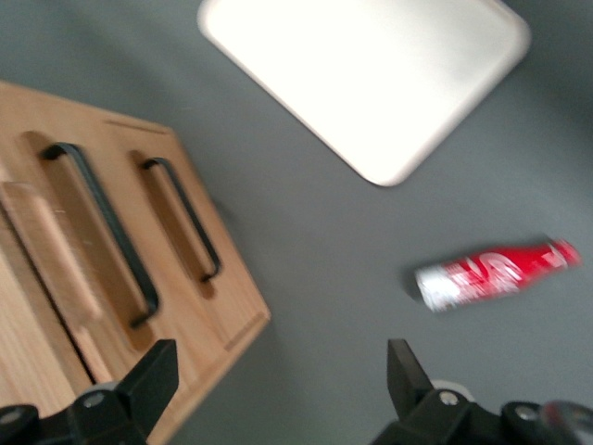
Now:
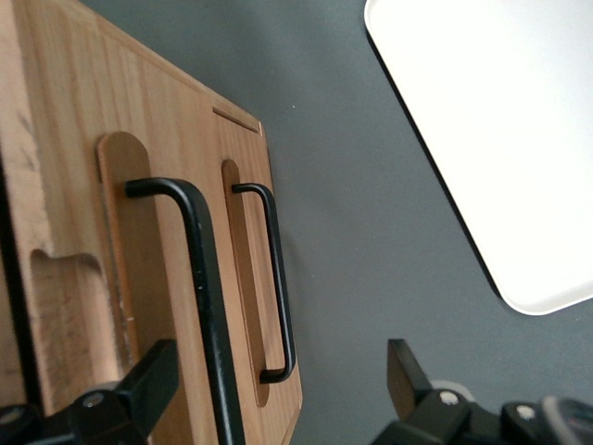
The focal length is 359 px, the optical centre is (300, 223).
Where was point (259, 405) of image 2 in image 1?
[207, 298]
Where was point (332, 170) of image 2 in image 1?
[227, 142]
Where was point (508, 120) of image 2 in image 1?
[323, 60]
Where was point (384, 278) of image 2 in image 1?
[289, 202]
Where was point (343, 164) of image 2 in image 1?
[232, 135]
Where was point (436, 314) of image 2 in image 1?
[334, 212]
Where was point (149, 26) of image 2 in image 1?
[76, 96]
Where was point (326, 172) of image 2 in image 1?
[224, 145]
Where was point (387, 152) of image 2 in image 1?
[257, 114]
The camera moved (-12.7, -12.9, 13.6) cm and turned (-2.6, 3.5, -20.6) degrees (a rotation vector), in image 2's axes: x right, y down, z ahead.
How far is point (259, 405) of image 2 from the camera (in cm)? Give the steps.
Same point in image 1: (207, 298)
Lens distortion: small
Corrected for the turn = (207, 298) rotated by (2.6, -3.5, 20.6) degrees = (166, 241)
Disparity in y = 241 - 405 = -164 px
Pixels from centre = 241 - 223 = 18 px
Depth = (focal length * move down - pixels from centre * move ahead) / disparity = (359 * (-12.9) - 18 * 13.6) / (-164) = (-4631.1 - 244.8) / (-164) = -4875.9 / (-164) = 29.7 cm
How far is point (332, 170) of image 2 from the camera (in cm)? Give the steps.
Same point in image 1: (227, 142)
Lens distortion: small
Corrected for the turn = (227, 142) rotated by (2.6, -3.5, 20.6) degrees = (240, 99)
Disparity in x = 240 - 332 = -92 px
Pixels from centre = 240 - 300 = -60 px
Depth = (focal length * move right - pixels from centre * move ahead) / disparity = (359 * (-12.7) - (-60) * 13.6) / (-92) = (-4559.3 - (-816)) / (-92) = -3743.3 / (-92) = 40.7 cm
